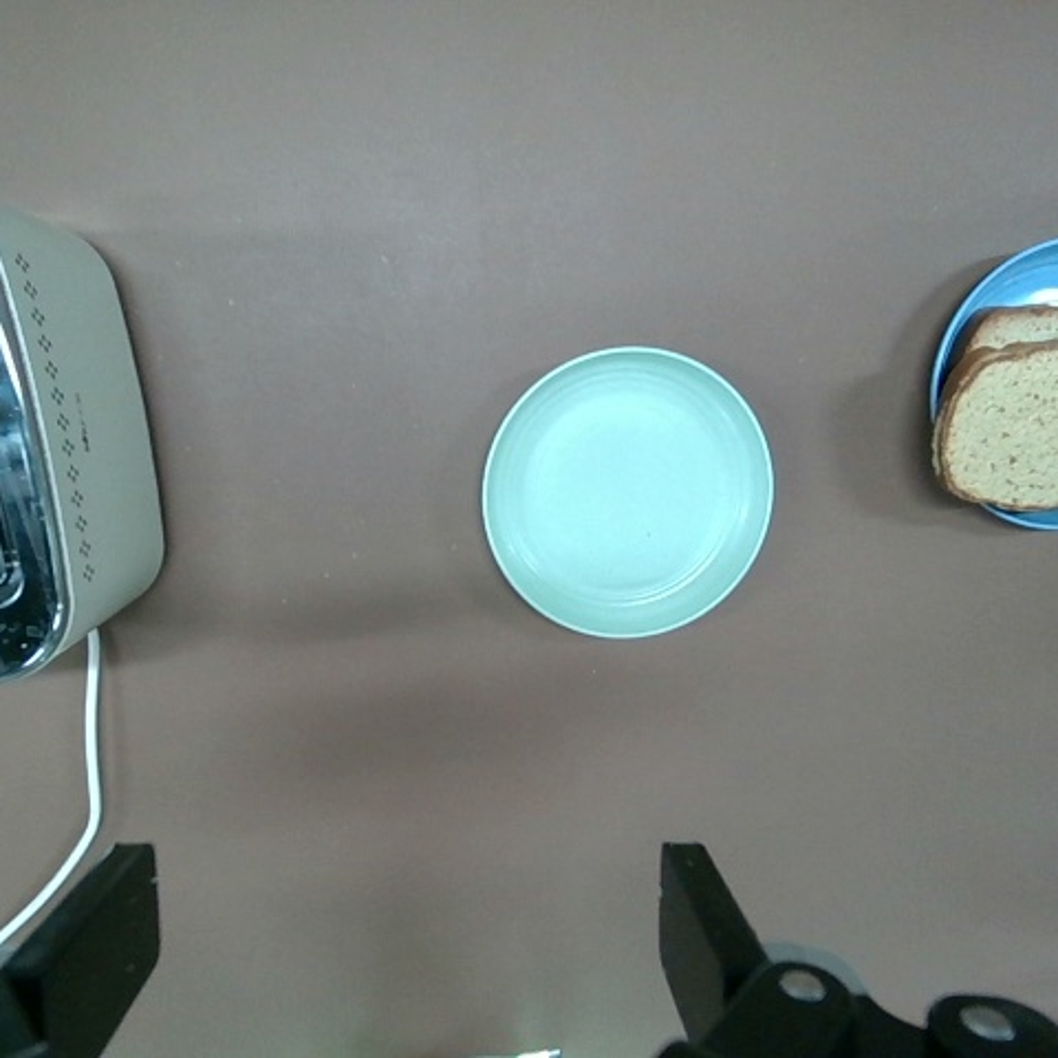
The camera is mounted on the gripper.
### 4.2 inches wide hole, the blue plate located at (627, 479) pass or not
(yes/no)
no

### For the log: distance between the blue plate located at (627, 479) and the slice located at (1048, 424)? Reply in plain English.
A string stretched from the blue plate located at (627, 479) to the slice located at (1048, 424) would measure 10.7 inches.

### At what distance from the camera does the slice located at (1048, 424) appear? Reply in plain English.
From the viewpoint of this photo, the slice located at (1048, 424) is 21.7 inches away.

